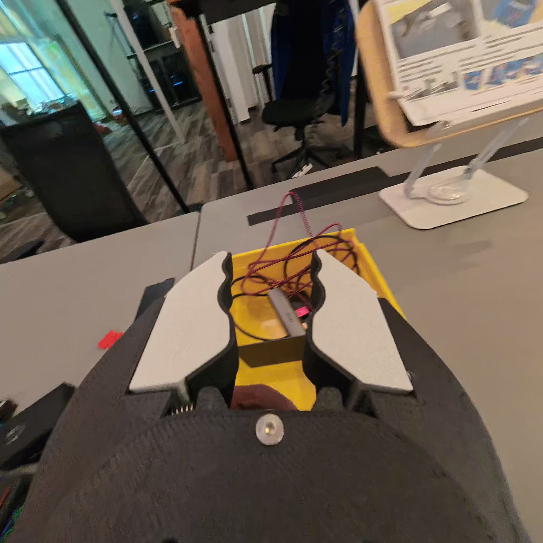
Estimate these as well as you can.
What's the z-distance of the spot at x=342, y=491 from the camera?
Answer: 41mm.
From where this photo was taken, how far away is the spot at x=27, y=197?
Answer: 3592mm.
By what amount is the spot at x=143, y=198 deeper than the spot at x=54, y=447?
Answer: 2534mm.
What depth does the camera see the spot at x=28, y=29 at?
Answer: 3895mm.
I want to know how far the spot at x=48, y=297 is from the camera.
Answer: 596mm.
Along the viewing direction, how far away is the spot at x=460, y=4?
Answer: 340mm.
